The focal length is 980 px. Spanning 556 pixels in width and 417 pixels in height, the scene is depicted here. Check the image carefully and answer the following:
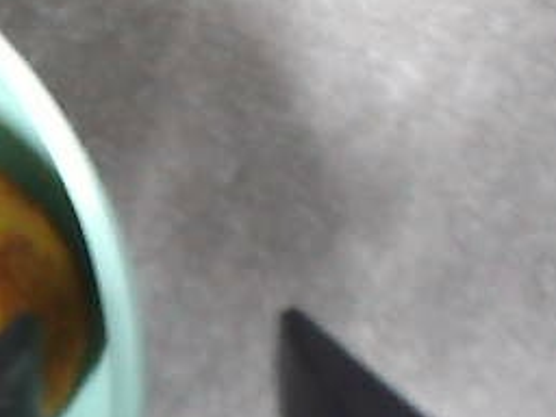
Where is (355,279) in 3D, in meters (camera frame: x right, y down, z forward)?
(0.012, 0.011, 0.159)

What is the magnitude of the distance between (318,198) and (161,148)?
27 mm

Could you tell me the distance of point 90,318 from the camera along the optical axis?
0.142 meters

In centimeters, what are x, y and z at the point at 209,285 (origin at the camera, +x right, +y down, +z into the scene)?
(-1.1, 1.3, 16.1)

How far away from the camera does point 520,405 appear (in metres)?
0.156

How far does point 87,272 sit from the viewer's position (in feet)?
0.475

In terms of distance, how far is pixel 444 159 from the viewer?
0.158m

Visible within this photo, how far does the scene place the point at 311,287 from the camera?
0.523 feet

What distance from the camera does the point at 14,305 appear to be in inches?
4.96

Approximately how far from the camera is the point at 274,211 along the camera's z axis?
160mm

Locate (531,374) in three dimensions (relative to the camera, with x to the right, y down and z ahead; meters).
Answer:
(0.037, 0.024, 0.156)

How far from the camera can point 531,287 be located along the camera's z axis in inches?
6.15

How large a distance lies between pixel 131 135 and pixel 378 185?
42 mm

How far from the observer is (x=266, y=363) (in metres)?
0.160

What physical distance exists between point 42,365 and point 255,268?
4.5cm

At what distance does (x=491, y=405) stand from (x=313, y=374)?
0.059 metres

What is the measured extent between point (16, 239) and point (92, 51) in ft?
0.153
